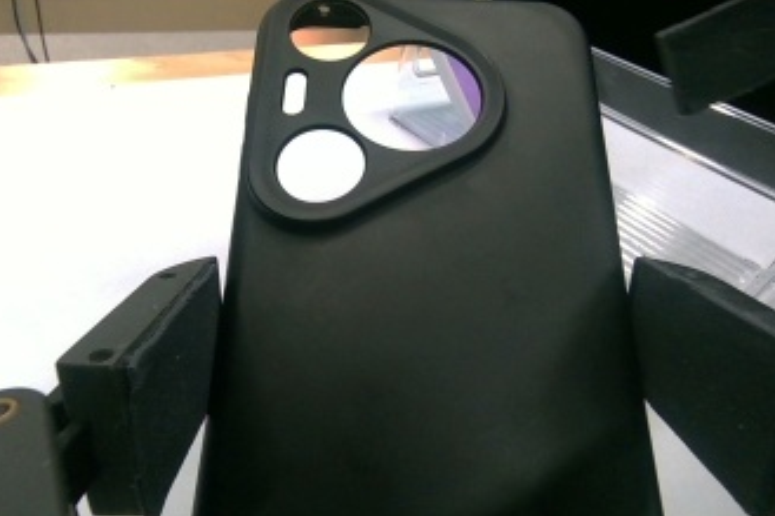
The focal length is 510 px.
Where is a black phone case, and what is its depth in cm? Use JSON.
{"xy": [427, 427], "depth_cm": 8.5}
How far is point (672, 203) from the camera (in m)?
0.35
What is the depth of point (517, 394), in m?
0.09
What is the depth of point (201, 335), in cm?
8.5
